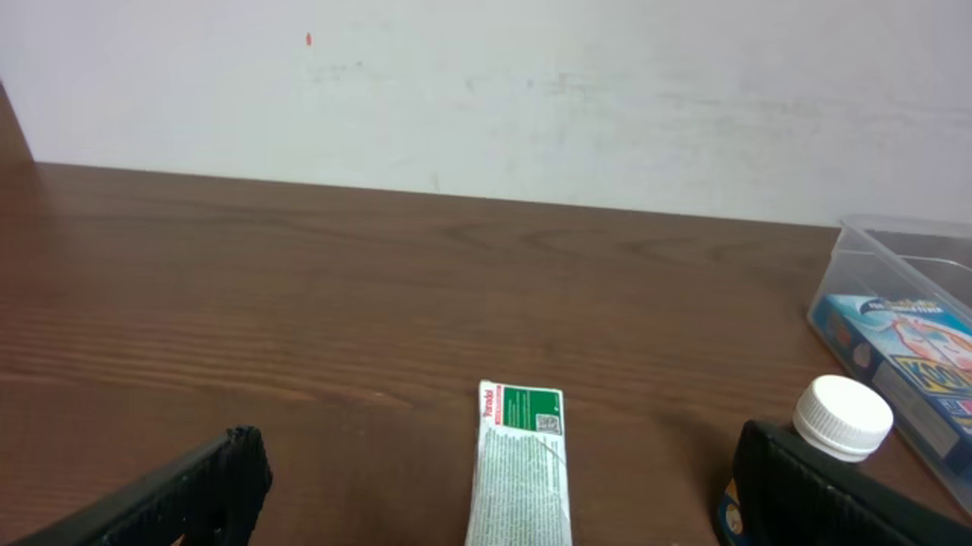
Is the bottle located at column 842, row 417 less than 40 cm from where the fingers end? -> Yes
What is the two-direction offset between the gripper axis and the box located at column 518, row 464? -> Right by 0.6 in; down by 5.1 in.
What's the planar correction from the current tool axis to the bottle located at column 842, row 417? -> Right by 5.5 in; down by 2.5 in.
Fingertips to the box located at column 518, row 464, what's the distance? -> About 6.8 in.
